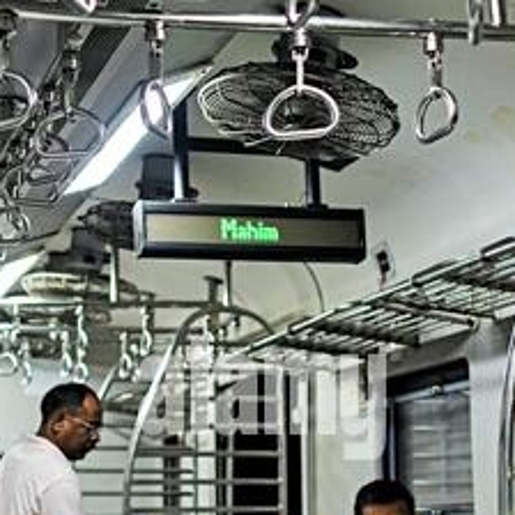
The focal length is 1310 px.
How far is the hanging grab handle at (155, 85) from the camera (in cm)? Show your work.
Endpoints: (150, 19), (160, 137)
True size ≈ 24.6 cm
Apparent size = √((160 − 150)² + (137 − 19)²) = 118 px
Distance from the camera = focal length × true size ÷ apparent size = 1310 × 24.6 ÷ 118 = 273.1 cm
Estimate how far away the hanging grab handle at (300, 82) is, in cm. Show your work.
Endpoints: (304, 29), (266, 134)
True size ≈ 22.8 cm
Apparent size = √((304 − 266)² + (134 − 29)²) = 112 px
Distance from the camera = focal length × true size ÷ apparent size = 1310 × 22.8 ÷ 112 = 266.7 cm
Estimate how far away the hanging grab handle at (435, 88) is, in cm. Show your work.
Endpoints: (438, 34), (427, 145)
True size ≈ 24.4 cm
Apparent size = √((438 − 427)² + (145 − 34)²) = 112 px
Distance from the camera = focal length × true size ÷ apparent size = 1310 × 24.4 ÷ 112 = 285.4 cm
